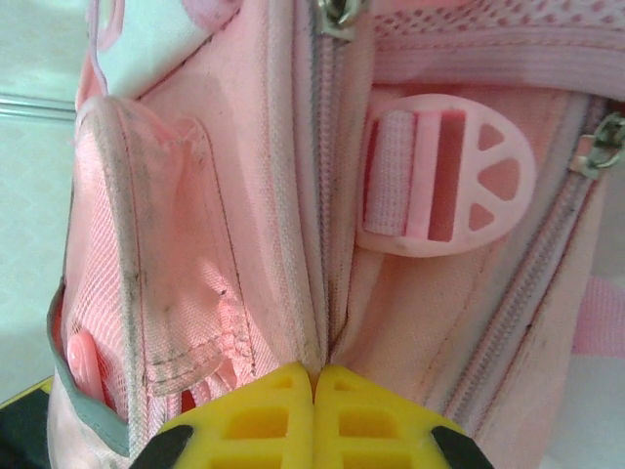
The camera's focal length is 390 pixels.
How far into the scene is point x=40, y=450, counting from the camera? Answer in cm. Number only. 22.9
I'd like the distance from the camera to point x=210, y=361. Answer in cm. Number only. 11.7
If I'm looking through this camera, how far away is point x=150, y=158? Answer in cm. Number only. 10.2
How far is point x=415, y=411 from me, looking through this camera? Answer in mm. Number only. 68
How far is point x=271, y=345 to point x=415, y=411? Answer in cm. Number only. 4.1
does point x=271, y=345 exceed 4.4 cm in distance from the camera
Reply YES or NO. YES
